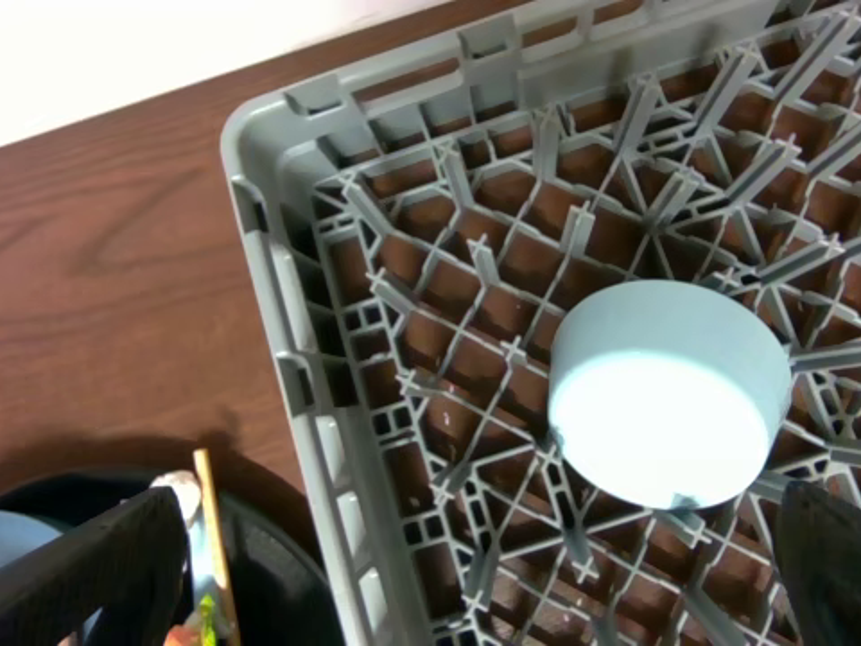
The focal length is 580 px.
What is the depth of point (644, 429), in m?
0.263
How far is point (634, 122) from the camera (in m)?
0.324
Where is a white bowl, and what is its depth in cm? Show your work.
Pixel: (669, 395)
Edge pixels: (552, 357), (777, 432)
Size in pixels = √((777 − 552)² + (432 − 357)²) = 237 px
Real size ≈ 10.4 cm
Distance = focal length × real size / size in pixels = 580 × 10.4 / 237 = 25.5 cm
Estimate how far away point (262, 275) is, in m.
0.286
